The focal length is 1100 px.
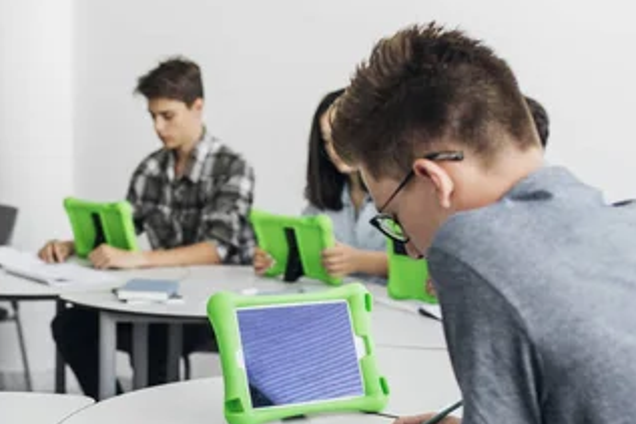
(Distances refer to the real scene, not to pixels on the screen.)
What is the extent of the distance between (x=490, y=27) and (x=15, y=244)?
2.25 m

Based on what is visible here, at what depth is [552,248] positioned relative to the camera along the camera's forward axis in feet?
4.03

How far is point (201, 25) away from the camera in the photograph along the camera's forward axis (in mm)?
4698

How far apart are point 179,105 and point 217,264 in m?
0.55

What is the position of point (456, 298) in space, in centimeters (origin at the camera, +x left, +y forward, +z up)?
(-15, 123, -9)

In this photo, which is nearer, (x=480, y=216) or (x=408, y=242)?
(x=480, y=216)

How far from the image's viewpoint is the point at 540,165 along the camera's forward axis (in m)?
1.44

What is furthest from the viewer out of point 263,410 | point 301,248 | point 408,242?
point 301,248

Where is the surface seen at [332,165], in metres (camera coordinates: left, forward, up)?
(-0.04, 3.56, 0.15)

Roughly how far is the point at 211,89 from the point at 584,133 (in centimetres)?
153

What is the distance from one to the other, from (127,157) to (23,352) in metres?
0.97

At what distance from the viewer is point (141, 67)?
481 centimetres

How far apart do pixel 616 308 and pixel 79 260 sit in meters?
2.76

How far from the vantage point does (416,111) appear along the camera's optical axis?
4.64 feet

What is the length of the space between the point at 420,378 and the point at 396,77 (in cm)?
97

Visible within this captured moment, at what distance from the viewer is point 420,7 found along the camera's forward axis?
438 cm

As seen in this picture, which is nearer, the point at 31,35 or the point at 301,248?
the point at 301,248

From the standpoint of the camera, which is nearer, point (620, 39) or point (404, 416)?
point (404, 416)

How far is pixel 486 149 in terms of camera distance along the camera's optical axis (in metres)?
1.40

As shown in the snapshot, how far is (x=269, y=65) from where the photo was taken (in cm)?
459

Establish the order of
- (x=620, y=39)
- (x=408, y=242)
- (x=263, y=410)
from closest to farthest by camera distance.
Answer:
1. (x=408, y=242)
2. (x=263, y=410)
3. (x=620, y=39)

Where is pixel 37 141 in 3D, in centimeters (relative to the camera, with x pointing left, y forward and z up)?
(124, 482, 31)

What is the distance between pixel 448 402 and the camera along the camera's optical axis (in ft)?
6.80
